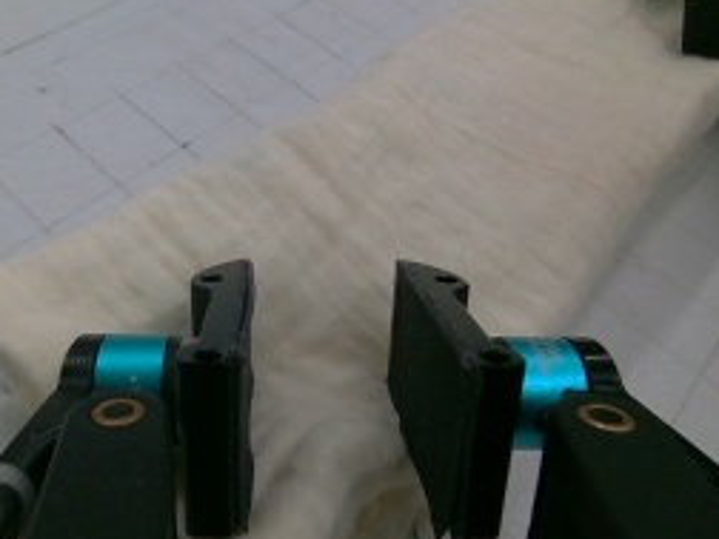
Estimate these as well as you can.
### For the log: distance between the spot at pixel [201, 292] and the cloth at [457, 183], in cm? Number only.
7.9

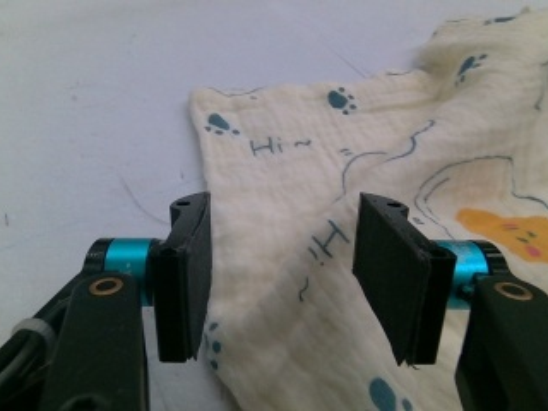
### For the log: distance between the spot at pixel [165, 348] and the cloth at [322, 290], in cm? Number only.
4.6

